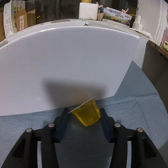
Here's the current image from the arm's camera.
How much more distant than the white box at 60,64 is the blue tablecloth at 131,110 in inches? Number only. 2.6
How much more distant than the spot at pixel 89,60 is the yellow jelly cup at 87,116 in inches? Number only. 1.1
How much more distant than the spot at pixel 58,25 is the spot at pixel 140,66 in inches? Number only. 13.9
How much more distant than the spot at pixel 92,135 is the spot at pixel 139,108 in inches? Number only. 1.3
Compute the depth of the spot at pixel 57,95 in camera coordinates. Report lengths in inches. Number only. 3.8
